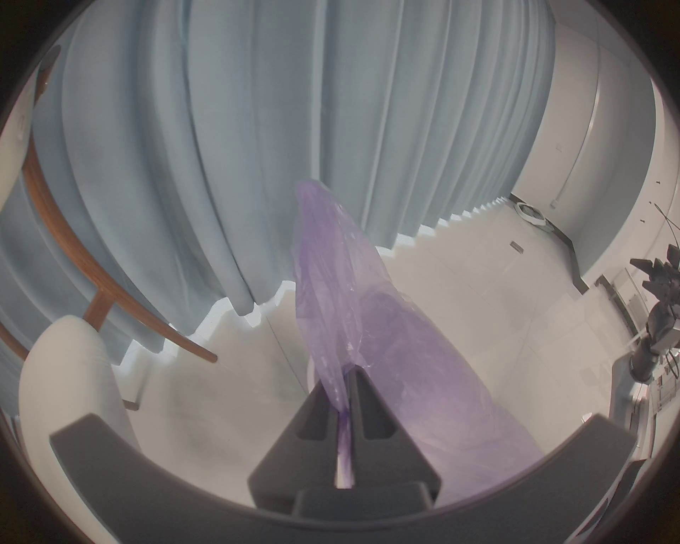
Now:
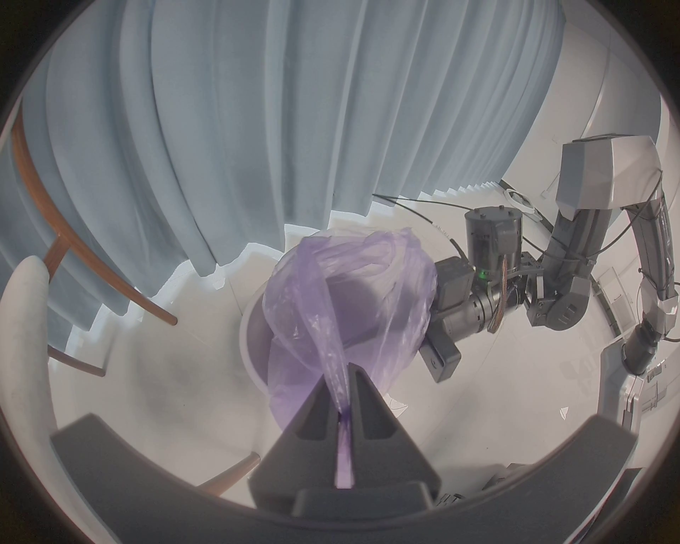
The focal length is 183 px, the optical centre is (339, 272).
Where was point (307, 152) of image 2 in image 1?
[341, 195]
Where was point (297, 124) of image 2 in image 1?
[332, 169]
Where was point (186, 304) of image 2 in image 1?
[224, 342]
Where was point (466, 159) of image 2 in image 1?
[479, 182]
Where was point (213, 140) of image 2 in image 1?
[255, 188]
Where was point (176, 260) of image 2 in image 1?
[213, 299]
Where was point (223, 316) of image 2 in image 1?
[263, 353]
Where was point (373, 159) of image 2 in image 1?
[399, 196]
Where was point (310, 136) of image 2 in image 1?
[344, 180]
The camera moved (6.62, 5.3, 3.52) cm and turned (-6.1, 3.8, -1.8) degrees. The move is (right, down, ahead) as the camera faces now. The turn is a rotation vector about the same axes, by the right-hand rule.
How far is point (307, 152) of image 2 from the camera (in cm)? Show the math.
Same point in image 1: (341, 195)
Lens distortion: too large to triangulate
Depth ≈ 43.3 cm
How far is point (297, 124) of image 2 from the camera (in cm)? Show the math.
Same point in image 1: (332, 169)
Lens distortion: too large to triangulate
Depth ≈ 37.4 cm
